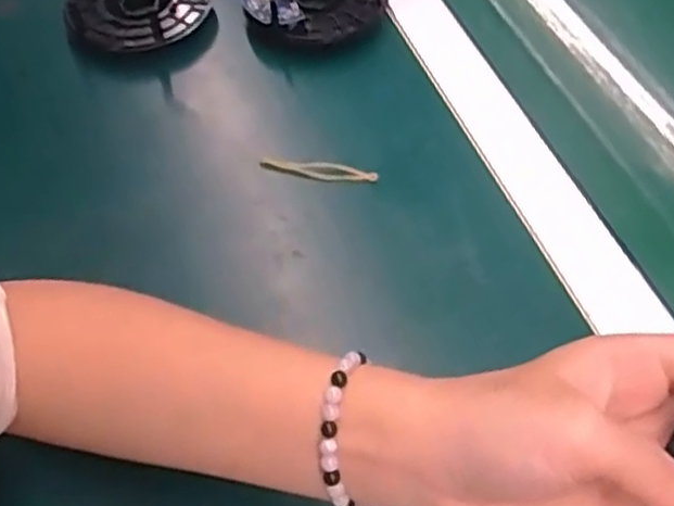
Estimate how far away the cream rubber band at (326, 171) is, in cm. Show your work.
Edge pixels: (261, 166), (379, 176)
True size ≈ 7.0 cm
Size in pixels = √((379 − 261)² + (176 − 166)²) = 118 px
Focal length ≈ 750 px
Distance from the camera = focal length × true size / size in pixels = 750 × 7.0 / 118 = 44.5 cm
